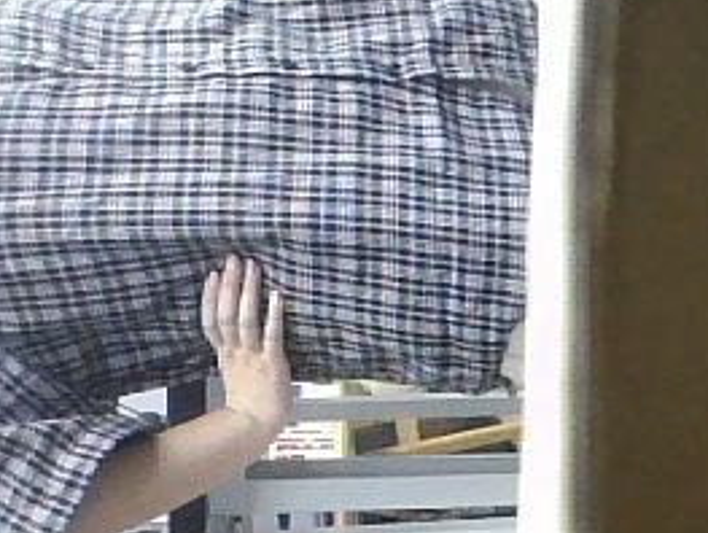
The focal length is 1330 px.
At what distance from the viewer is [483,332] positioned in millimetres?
1003

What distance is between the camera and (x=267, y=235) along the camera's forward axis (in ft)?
3.244

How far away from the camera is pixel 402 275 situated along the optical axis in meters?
0.997

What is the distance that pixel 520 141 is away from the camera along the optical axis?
3.351 feet

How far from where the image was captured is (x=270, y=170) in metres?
0.995

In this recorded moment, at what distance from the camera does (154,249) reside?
3.230ft

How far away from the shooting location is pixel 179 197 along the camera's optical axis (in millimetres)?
986

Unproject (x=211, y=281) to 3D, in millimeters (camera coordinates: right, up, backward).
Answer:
(-103, -12, -1004)

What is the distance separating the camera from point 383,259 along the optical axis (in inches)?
39.14

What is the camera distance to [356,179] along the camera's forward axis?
0.996 meters
